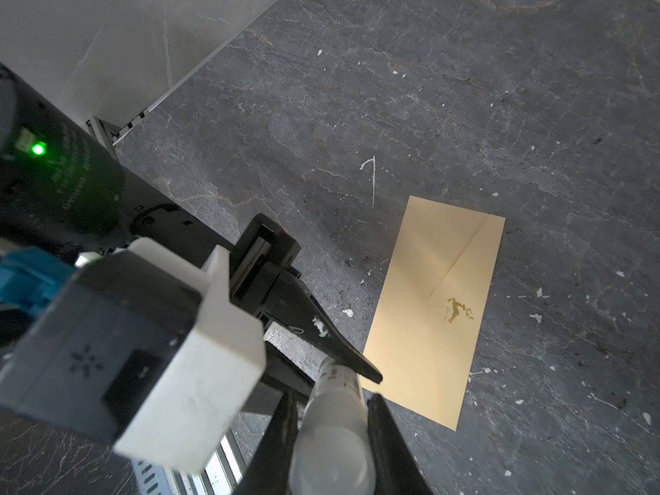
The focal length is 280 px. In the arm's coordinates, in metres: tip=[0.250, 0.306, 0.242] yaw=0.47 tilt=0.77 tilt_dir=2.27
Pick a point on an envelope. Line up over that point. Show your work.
Envelope: at (435, 300)
Where the gripper would land: (331, 406)
Offset right in the image ≈ 0.069 m
Offset up in the image ≈ 0.054 m
Image right, in the arm's axes = (cos(yaw), sin(yaw)) = (cos(0.47), sin(0.47)) = (0.892, 0.453)
Image up, in the arm's axes = (-sin(yaw), cos(yaw)) = (-0.453, 0.892)
Move = offset right × image right + offset up × image up = 0.069 × (0.892, 0.453) + 0.054 × (-0.453, 0.892) = (0.037, 0.079) m
Goal = tip + move = (0.250, 0.306) + (0.037, 0.079) = (0.287, 0.385) m
Distance to move = √(0.037² + 0.079²) = 0.087 m
Lined up before the move (within 0.02 m)? 0.087 ≥ 0.02, so no
